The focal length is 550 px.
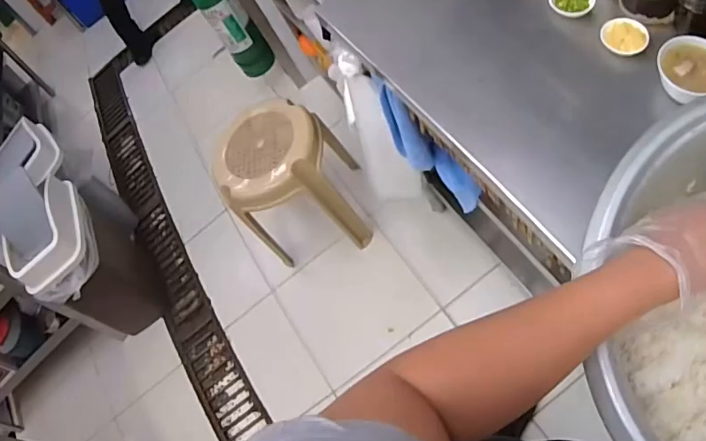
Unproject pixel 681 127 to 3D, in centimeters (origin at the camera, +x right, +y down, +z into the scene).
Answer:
(31.0, -8.9, 44.4)

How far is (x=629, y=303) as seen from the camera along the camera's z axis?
0.35 m

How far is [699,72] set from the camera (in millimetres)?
607

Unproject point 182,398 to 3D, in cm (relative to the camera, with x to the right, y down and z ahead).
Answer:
(-59.4, 60.0, 172.7)

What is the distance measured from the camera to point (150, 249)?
6.898 ft

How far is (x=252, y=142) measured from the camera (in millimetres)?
1499

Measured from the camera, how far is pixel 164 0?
2.90 meters

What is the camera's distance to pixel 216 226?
6.610ft

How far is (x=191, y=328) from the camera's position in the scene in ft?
6.05

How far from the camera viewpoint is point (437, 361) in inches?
14.22

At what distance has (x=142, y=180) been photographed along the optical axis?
2.26 metres

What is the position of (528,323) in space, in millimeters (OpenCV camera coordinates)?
(121, 72, 359)

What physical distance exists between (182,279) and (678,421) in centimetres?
182.6

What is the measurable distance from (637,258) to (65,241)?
1532 millimetres
